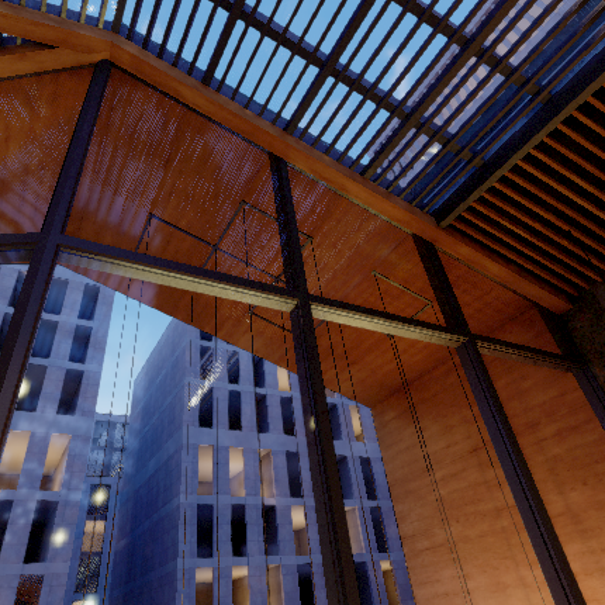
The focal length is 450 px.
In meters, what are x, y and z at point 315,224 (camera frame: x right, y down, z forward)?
(0.16, -1.07, 5.94)

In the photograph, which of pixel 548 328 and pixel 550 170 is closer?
pixel 550 170

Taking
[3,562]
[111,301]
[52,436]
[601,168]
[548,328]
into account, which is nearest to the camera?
[601,168]

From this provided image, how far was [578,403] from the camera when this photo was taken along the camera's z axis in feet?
19.2

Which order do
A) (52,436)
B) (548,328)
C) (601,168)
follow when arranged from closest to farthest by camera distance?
(601,168)
(548,328)
(52,436)

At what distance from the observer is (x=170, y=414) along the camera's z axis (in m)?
30.7

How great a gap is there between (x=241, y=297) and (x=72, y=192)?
1.53 m

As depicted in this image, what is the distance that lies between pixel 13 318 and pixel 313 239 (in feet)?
13.6

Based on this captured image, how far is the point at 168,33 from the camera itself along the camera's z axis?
4.23 m

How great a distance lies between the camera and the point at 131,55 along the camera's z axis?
13.9 ft

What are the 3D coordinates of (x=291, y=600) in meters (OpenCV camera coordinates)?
(-0.71, 15.92, 26.18)

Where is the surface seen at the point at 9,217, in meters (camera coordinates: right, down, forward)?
(-4.12, -1.21, 5.94)

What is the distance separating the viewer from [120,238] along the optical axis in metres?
6.57

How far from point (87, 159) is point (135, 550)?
32.6 metres

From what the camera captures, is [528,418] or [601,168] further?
[528,418]

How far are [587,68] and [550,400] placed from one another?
3.95m

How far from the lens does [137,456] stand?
36492 millimetres

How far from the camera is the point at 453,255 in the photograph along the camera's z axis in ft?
19.6

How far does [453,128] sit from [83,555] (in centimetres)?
4729

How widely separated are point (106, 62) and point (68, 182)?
1.87 metres

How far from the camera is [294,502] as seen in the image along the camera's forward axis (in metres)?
29.3

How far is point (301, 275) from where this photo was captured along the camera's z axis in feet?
13.2

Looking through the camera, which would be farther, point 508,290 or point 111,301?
point 111,301
